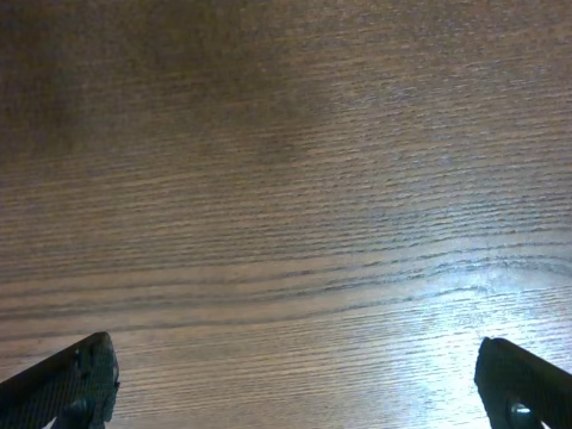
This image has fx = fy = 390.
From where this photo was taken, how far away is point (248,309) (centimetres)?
17.3
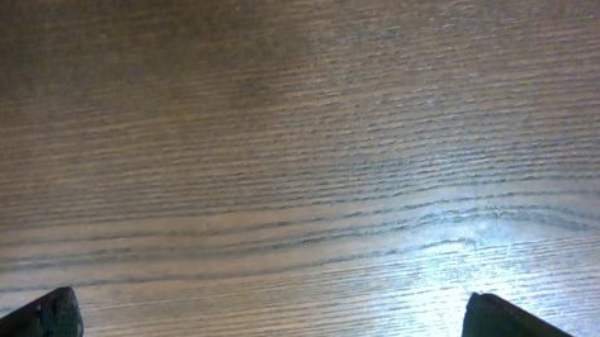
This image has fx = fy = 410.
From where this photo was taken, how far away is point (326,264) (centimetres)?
17.5
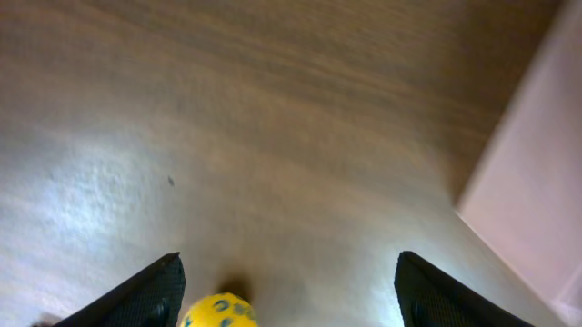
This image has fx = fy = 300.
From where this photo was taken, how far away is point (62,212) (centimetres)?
26.3
